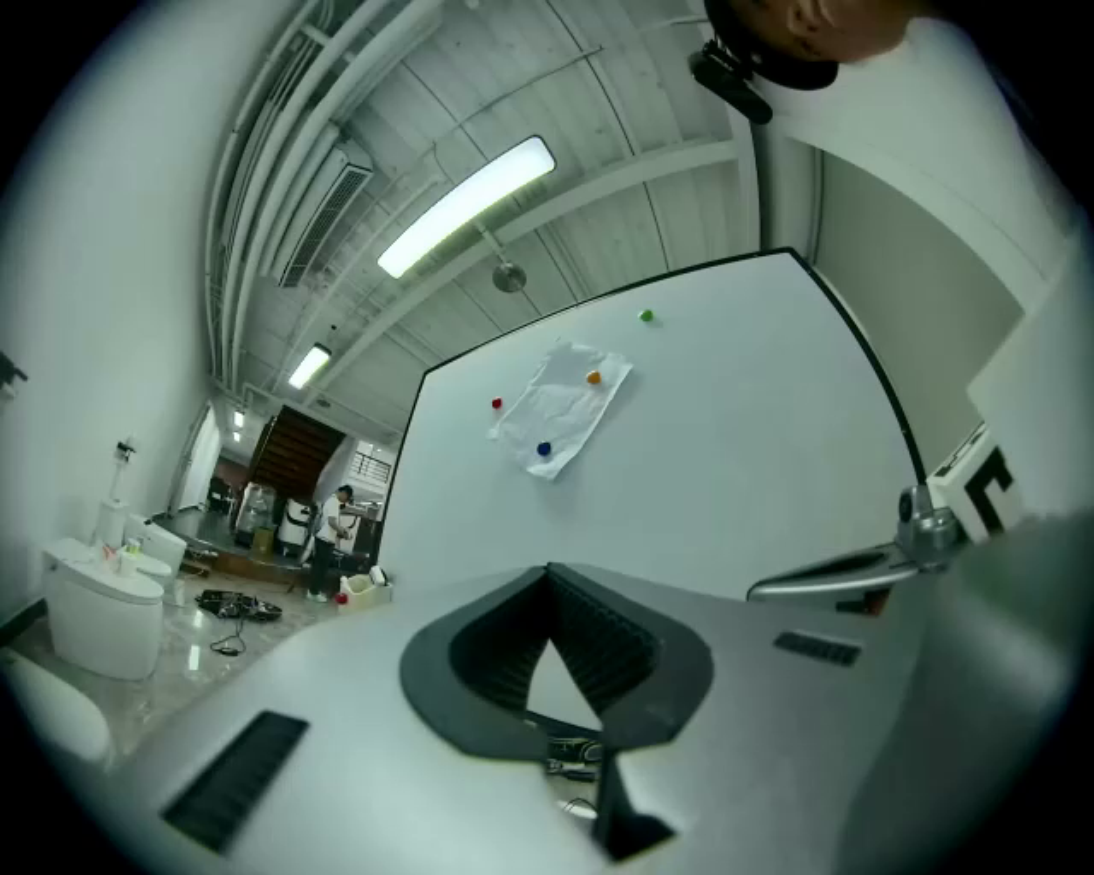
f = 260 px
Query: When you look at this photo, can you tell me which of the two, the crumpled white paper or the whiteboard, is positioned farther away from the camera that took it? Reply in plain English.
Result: The crumpled white paper is more distant.
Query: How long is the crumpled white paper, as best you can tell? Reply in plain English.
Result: 12.0 inches or so.
